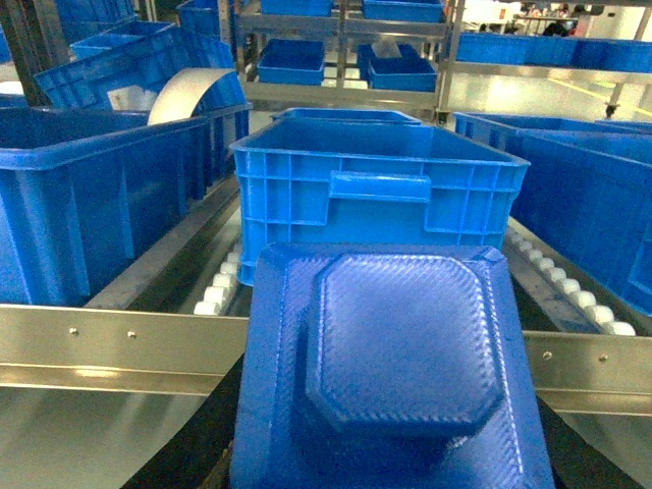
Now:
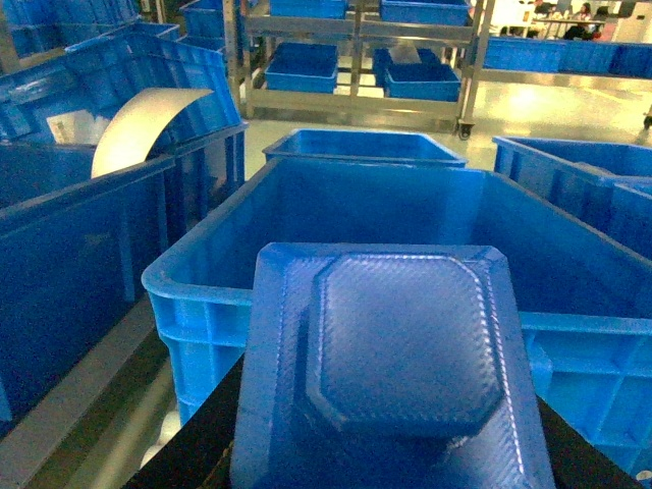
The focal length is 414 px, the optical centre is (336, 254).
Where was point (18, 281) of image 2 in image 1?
[136, 174]
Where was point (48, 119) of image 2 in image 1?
[108, 93]
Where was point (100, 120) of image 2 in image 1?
[148, 93]
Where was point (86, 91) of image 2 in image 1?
[138, 71]
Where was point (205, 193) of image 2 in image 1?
[222, 153]
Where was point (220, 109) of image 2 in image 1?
[231, 89]
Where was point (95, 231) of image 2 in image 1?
[166, 157]
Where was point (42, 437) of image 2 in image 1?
[156, 262]
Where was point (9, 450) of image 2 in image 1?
[140, 265]
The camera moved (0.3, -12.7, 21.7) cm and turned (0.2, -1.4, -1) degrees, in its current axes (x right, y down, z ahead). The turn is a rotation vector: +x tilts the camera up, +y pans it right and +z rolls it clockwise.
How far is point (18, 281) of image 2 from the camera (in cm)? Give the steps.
Same point in image 1: (136, 174)
Lens distortion: small
Corrected for the turn = (136, 174) rotated by (-0.2, 1.4, 1) degrees = (150, 173)
Shift in x = 150 - 18 = 132 px
Pixels from centre = 150 - 336 = -186 px
Depth = (focal length × move right - pixels from centre × move ahead) / shift = (414 × 0.3 - (-186) × 21.7) / 132 = (124.2 - (-4036.2)) / 132 = 4160.4 / 132 = 31.5 cm
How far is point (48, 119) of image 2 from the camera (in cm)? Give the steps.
Same point in image 1: (108, 93)
Lens distortion: small
Corrected for the turn = (108, 93) rotated by (-0.2, 1.4, 1) degrees = (124, 93)
Shift in x = 124 - 48 = 76 px
Pixels from centre = 124 - 336 = -212 px
Depth = (focal length × move right - pixels from centre × move ahead) / shift = (414 × 0.3 - (-212) × 21.7) / 76 = (124.2 - (-4600.4)) / 76 = 4724.6 / 76 = 62.2 cm
